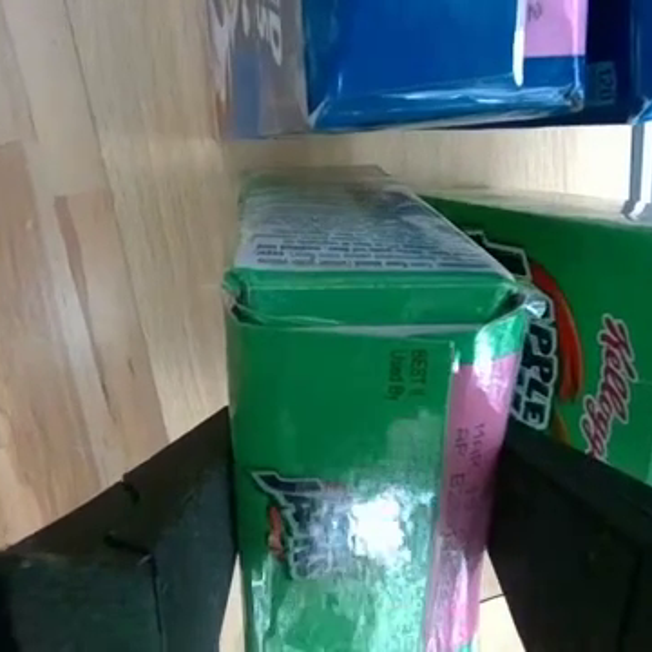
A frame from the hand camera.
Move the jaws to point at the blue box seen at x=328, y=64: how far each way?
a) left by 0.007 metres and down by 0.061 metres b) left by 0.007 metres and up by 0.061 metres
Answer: b)
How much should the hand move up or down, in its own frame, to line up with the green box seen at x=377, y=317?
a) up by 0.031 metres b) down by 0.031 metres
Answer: a)
